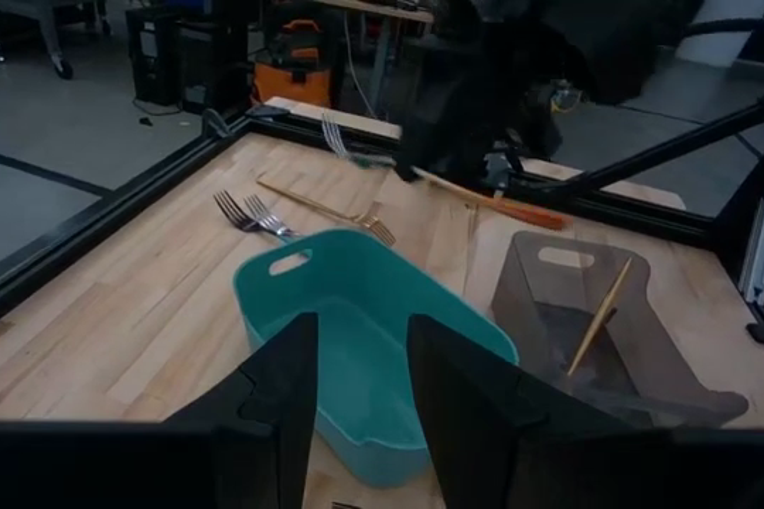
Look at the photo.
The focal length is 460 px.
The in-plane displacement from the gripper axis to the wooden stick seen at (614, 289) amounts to 0.26 m to the right and 0.12 m down.
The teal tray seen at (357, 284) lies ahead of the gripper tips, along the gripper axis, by 0.33 m.
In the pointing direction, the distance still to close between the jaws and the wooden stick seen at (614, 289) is 0.29 m.
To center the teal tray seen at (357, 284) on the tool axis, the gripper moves 0.02 m to the right and 0.13 m down.
